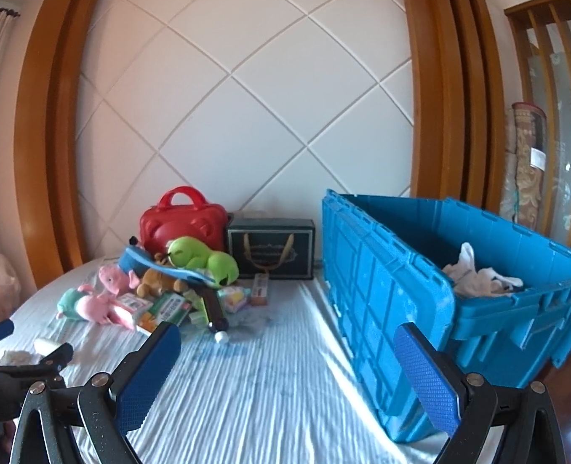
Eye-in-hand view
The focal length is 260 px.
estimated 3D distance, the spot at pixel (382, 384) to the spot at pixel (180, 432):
31.7 centimetres.
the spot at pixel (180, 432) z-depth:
29.5 centimetres.
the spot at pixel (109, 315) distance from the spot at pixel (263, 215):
66.6 centimetres.
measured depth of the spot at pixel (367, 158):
97.0 centimetres.
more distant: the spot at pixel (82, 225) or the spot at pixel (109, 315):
The spot at pixel (82, 225).
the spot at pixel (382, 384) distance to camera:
24.6 centimetres.
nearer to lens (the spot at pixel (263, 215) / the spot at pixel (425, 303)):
The spot at pixel (425, 303).
